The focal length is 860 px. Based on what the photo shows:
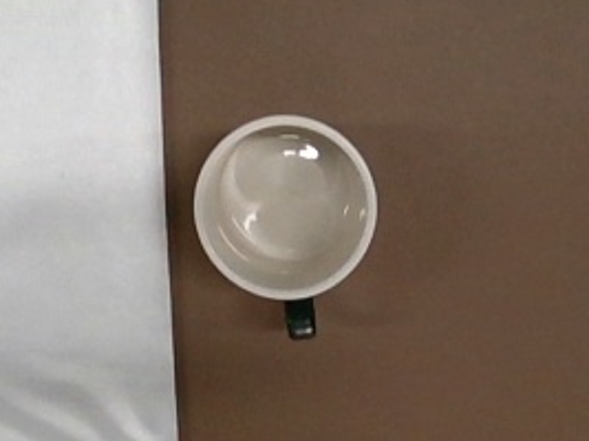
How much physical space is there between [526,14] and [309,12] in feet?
0.42

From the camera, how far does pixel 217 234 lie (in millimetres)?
499

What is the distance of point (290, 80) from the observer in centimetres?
52.4

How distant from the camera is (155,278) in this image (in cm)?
53.6

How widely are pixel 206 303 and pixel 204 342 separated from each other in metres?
0.03

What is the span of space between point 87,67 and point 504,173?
25.8 centimetres

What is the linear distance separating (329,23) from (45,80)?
0.17 m

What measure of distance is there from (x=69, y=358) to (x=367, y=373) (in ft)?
0.63

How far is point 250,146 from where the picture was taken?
1.729ft

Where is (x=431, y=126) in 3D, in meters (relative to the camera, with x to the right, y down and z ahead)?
(0.083, -0.055, 0.526)

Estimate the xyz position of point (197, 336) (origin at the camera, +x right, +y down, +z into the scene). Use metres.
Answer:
(-0.062, 0.075, 0.543)

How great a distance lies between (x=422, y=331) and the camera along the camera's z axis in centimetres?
54.1

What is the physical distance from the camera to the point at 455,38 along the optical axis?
519 mm

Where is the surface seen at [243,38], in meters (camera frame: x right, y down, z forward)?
(-0.030, -0.106, 0.520)

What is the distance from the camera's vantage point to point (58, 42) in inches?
20.47

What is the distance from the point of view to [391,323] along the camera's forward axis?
54.1cm

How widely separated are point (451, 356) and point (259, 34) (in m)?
0.23

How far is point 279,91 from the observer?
52.4cm
